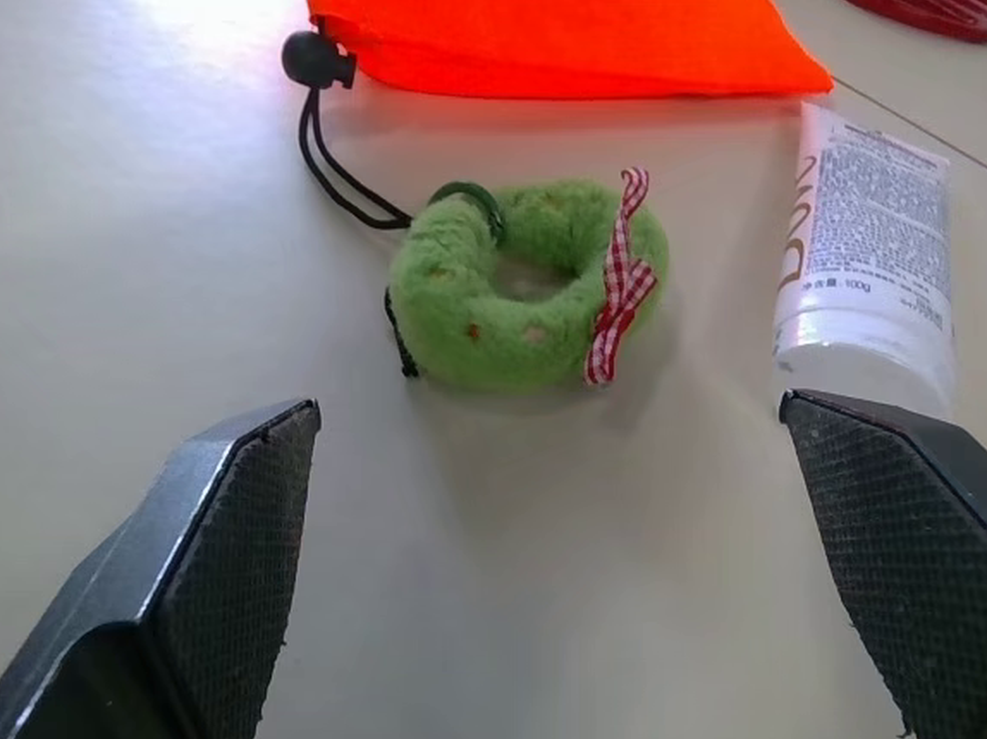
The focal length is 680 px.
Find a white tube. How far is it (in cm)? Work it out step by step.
Location: (858, 251)
Edge pixels: (784, 249), (949, 272)
Span in pixels = √((949 − 784)² + (272 − 249)²) = 167 px
Actual span ≈ 4.2 cm
Distance from the camera = focal length × actual span / span in pixels = 680 × 4.2 / 167 = 17.1 cm
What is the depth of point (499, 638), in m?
0.12
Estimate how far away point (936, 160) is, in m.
0.23
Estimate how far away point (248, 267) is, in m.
0.17
